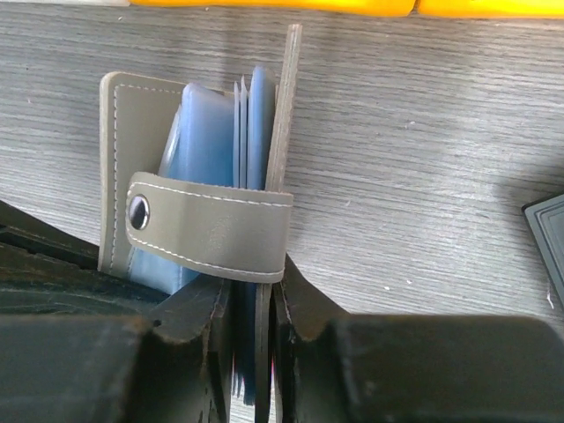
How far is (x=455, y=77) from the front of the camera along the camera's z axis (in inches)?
6.90

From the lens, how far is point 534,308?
19.7 cm

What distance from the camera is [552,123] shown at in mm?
174

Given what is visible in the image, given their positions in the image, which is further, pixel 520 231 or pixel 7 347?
pixel 520 231

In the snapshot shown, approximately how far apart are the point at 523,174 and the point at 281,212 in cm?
14.6

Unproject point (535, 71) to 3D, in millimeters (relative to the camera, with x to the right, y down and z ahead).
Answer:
(109, -60, 169)

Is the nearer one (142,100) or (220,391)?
(220,391)

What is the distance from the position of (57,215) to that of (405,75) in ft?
0.715

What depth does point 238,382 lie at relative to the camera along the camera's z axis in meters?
0.105

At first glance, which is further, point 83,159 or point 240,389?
point 83,159

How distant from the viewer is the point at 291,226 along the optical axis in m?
0.209

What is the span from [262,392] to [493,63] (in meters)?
0.166

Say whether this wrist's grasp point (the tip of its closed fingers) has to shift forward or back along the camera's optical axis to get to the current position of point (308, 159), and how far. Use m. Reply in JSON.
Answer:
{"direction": "forward", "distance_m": 0.048}

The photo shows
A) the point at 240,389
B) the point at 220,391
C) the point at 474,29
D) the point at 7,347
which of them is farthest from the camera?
the point at 474,29

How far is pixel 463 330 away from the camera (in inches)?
1.37

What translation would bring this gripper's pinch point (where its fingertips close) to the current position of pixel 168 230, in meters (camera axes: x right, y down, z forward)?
(-0.017, -0.013, -0.054)

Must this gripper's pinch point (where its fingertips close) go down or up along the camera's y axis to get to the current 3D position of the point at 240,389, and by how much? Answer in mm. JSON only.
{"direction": "down", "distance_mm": 32}

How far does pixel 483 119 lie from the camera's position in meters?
0.178

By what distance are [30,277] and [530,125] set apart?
20.1cm

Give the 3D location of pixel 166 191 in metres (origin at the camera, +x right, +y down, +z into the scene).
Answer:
(-0.030, -0.005, 0.096)

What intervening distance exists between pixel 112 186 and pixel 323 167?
0.366ft

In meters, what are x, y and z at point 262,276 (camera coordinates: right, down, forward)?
(-0.005, 0.015, 0.090)

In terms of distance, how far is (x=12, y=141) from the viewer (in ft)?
0.741

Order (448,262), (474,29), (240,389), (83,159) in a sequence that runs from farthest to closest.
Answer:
(83,159) > (448,262) > (474,29) > (240,389)

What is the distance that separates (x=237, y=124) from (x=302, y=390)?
0.070m

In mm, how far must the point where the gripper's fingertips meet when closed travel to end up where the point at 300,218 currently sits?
63

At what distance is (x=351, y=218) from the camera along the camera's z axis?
0.201 metres
